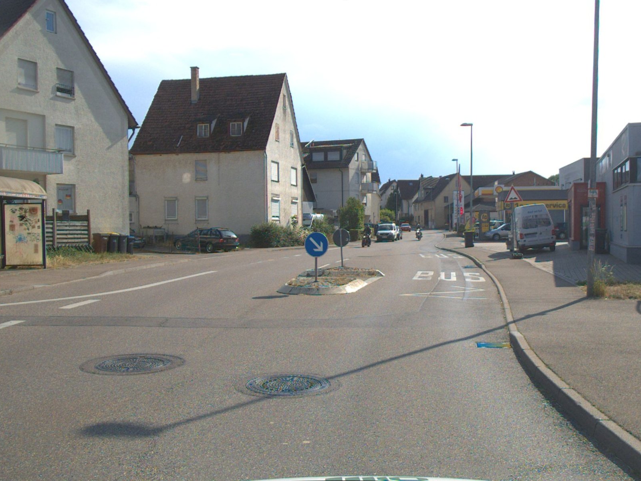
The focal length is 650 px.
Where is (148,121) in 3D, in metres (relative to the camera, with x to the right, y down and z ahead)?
(-13.25, -8.80, 50.45)

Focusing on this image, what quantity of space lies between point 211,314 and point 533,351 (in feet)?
20.4

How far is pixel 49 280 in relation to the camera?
58.3 ft

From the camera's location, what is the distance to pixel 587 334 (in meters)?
8.98

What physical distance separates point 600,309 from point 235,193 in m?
36.9

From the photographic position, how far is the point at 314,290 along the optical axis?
15390 millimetres

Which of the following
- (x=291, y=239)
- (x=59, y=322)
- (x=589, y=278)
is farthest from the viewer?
(x=291, y=239)

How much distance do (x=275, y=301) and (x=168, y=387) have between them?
7.35 meters

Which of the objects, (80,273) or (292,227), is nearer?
(80,273)

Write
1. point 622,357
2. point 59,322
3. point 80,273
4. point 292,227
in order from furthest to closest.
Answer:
point 292,227 → point 80,273 → point 59,322 → point 622,357

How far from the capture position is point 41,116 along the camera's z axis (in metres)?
30.5

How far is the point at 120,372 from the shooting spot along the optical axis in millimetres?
7274

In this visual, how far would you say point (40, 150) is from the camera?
30.6 meters

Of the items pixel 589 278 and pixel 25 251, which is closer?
pixel 589 278

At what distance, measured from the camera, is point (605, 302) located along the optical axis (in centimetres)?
1303

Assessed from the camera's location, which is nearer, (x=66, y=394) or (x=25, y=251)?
(x=66, y=394)

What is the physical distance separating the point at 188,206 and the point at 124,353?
40.4 m

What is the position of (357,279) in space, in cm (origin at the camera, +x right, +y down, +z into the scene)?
(102, 100, 1763)

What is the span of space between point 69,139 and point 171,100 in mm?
20622

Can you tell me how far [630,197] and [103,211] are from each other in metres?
24.7

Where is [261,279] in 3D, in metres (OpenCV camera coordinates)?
(-1.78, 1.12, 19.44)

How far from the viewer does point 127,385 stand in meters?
6.67

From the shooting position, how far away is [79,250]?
27.1 m
